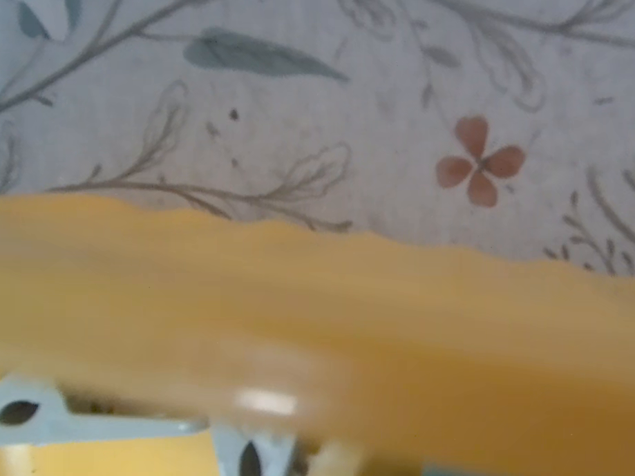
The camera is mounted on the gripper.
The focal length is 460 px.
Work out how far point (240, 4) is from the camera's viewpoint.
Roughly 89 mm.
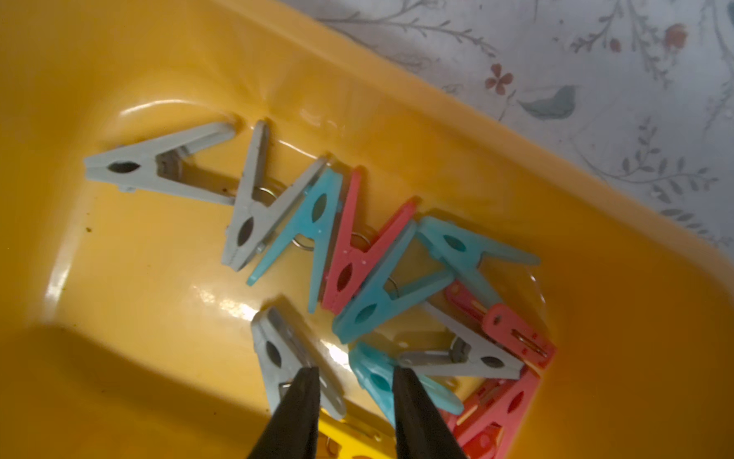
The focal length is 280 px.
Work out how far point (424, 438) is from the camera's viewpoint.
Roughly 66 mm.
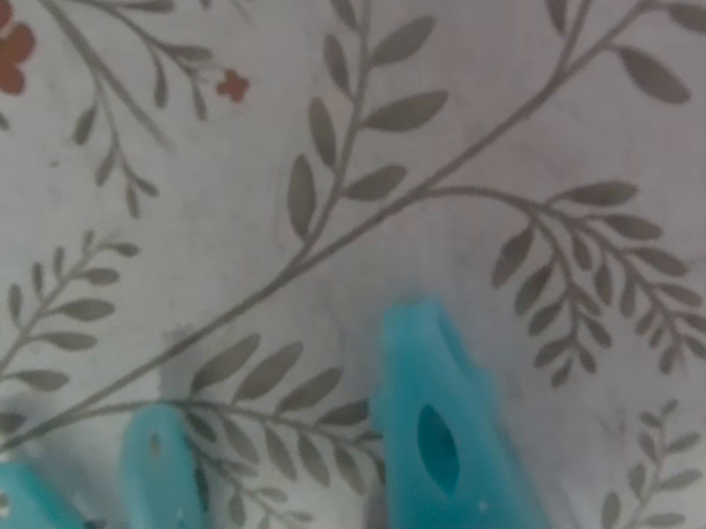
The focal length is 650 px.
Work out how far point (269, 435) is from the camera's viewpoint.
Roughly 99 mm.
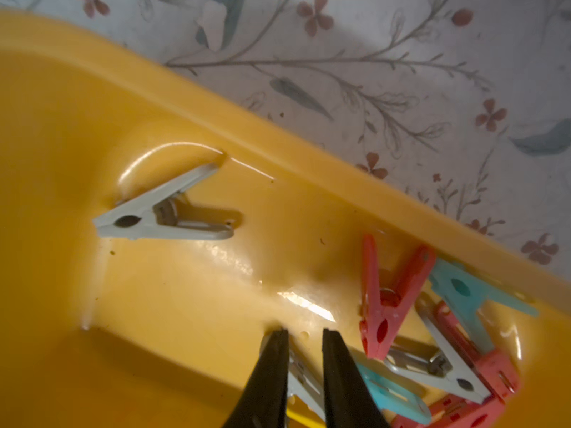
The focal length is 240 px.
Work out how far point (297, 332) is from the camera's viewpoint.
Roughly 127 mm.
